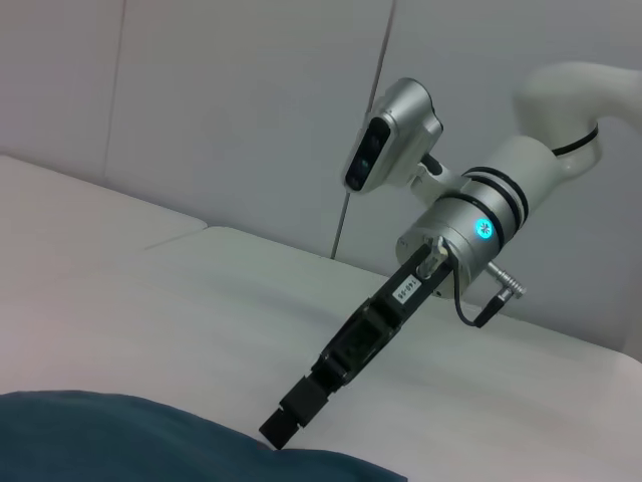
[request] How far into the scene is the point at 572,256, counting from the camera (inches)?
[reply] ~31 in
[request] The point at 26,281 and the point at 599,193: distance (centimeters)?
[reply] ~65 cm
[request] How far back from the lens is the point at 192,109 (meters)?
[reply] ~0.89 m
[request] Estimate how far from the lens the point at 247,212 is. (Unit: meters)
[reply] ~0.90 m
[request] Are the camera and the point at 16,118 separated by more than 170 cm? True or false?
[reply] false
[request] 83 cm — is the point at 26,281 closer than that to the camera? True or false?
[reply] true
